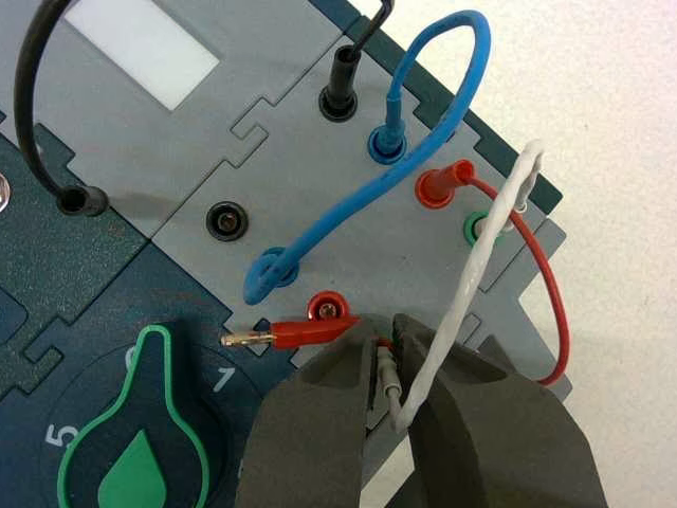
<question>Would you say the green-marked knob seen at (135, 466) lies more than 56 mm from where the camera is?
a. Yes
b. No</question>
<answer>a.</answer>
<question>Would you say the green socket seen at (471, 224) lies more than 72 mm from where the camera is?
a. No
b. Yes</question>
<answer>b.</answer>
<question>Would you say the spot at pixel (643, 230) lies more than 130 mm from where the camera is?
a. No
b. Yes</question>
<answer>b.</answer>
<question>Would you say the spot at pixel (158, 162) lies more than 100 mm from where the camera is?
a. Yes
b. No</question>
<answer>a.</answer>
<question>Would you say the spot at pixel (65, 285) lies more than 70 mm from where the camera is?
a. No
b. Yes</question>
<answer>b.</answer>
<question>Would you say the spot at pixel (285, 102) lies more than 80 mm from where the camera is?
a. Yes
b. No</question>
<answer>a.</answer>
